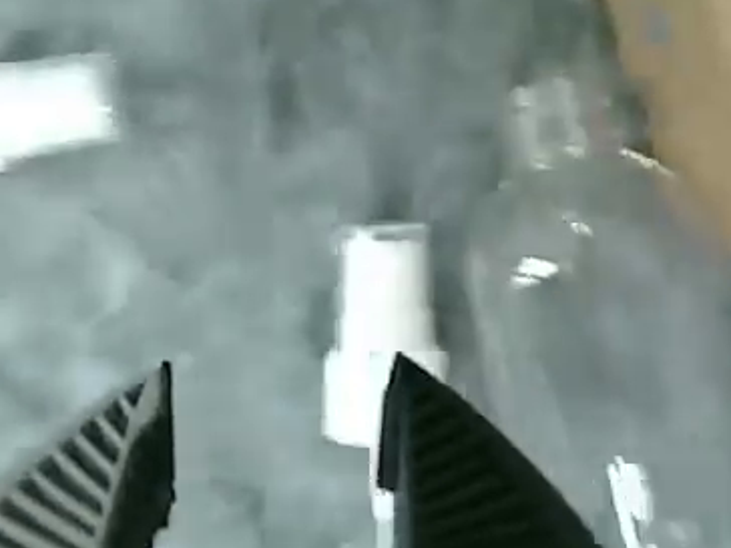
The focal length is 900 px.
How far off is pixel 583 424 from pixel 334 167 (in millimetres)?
71

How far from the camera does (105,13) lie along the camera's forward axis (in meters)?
0.17

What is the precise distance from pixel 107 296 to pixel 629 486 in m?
0.11

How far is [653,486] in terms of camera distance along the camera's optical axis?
0.616 feet

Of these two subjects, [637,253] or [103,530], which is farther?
[637,253]

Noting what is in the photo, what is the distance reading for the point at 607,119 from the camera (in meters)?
0.17

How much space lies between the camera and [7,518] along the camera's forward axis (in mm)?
97

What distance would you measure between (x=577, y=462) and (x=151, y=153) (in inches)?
4.15

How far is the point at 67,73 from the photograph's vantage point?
0.559 ft

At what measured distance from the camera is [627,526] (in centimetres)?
18.9

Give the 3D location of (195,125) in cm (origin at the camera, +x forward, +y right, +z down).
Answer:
(17.6, -3.3, -2.9)

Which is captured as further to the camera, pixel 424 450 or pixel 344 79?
pixel 344 79

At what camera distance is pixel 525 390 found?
0.18 m

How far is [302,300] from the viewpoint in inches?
7.14

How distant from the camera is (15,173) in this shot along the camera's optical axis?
0.18m

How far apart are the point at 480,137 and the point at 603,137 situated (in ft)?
0.07

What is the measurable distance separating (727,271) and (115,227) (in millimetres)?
119

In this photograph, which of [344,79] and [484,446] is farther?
[344,79]

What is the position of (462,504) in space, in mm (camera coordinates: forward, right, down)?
(105, 11, 26)

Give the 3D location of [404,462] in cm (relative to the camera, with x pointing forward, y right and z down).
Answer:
(11.4, 0.5, 2.4)

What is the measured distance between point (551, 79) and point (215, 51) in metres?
0.06
